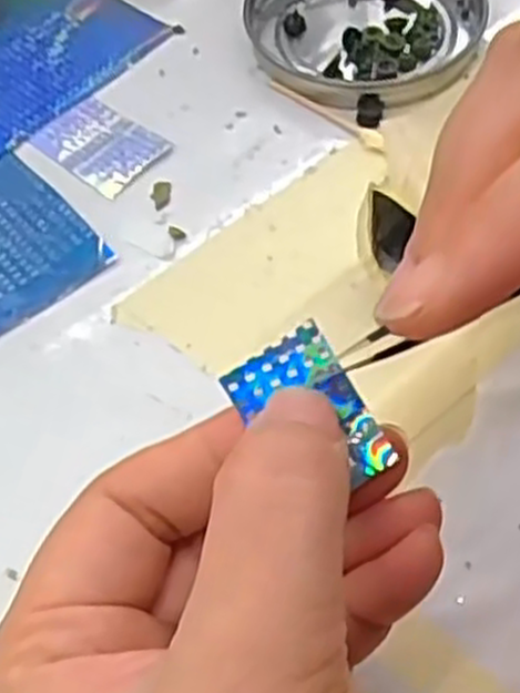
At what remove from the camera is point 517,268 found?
133mm

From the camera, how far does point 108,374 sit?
24.8 centimetres

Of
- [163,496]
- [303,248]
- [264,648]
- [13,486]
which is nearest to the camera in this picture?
[264,648]

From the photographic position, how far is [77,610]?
0.465 feet

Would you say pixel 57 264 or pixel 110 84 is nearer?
pixel 57 264

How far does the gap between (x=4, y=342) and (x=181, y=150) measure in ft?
0.282

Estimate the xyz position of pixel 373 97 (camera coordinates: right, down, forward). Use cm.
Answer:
(3.7, -7.6, 30.0)

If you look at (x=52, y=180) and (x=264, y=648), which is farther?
(x=52, y=180)

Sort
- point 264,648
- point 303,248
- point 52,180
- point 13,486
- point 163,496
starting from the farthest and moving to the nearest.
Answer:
point 52,180, point 303,248, point 13,486, point 163,496, point 264,648

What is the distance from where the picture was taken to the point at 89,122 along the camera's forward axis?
0.312 meters

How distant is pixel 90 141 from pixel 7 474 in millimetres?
123

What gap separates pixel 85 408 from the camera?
241 mm

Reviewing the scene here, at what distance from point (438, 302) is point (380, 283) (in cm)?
12.6

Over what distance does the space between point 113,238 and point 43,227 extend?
0.022 meters

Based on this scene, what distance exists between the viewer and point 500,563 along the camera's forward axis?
0.200 metres

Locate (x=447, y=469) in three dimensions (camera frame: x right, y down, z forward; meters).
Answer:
(0.047, 0.031, 0.216)

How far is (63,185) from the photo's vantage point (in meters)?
0.294

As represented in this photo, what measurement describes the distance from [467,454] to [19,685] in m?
0.128

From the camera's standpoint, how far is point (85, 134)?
0.309 meters

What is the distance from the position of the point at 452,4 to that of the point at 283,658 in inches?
11.08

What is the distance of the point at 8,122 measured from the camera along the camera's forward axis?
0.313 metres

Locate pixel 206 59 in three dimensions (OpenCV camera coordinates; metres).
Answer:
(-0.016, -0.093, 0.328)
